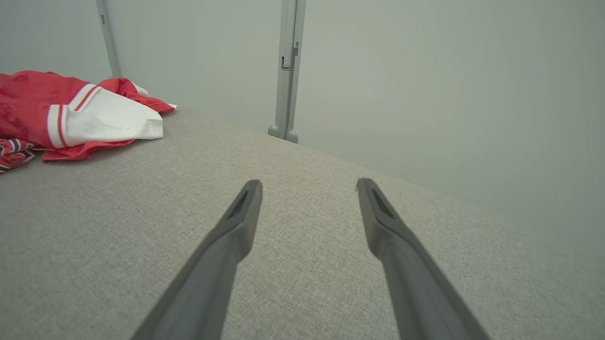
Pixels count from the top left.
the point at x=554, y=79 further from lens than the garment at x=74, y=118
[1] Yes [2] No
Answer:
1
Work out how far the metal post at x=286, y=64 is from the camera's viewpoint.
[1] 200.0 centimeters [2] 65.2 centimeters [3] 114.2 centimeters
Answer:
2
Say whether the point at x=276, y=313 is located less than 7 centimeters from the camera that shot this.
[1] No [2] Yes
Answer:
1
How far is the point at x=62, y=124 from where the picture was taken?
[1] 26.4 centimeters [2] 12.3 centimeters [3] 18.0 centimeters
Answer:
1
